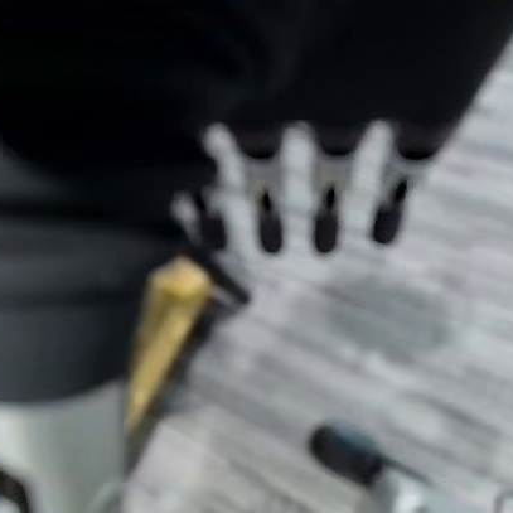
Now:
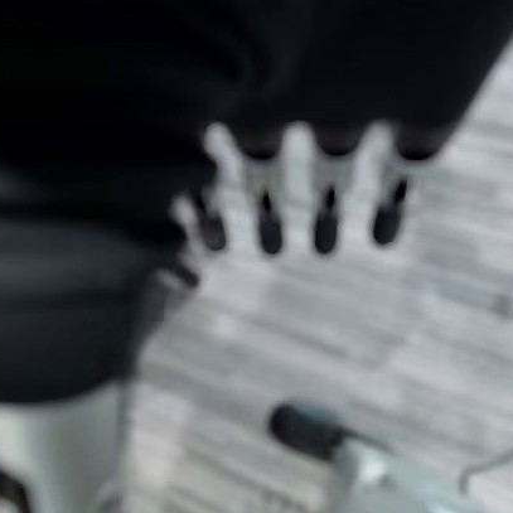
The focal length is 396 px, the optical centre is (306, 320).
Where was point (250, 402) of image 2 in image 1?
[292, 421]
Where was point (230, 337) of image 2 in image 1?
[276, 355]
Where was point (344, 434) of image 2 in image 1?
[384, 462]
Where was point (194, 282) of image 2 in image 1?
[245, 300]
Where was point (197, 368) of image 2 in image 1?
[243, 383]
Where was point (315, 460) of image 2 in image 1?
[353, 484]
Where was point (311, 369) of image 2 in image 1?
[353, 394]
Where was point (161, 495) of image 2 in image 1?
[204, 502]
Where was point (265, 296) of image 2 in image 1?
[312, 319]
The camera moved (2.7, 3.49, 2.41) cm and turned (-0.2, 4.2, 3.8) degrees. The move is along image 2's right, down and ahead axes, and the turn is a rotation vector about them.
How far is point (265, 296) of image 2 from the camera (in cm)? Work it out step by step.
Match in image 1: (312, 319)
Lens distortion: small
Corrected for the turn = (312, 319) rotated by (0.2, -4.2, -3.8) degrees = (283, 318)
Shift in y = 318 - 296 = 22 px
Pixels from centre = 318 - 320 = -2 px
Depth = (focal length * move down - pixels from centre * move ahead) / shift = (396 * 3.49 - (-2) * 2.41) / 22 = (1382.04 - (-4.82)) / 22 = 1386.86 / 22 = 63.0 cm
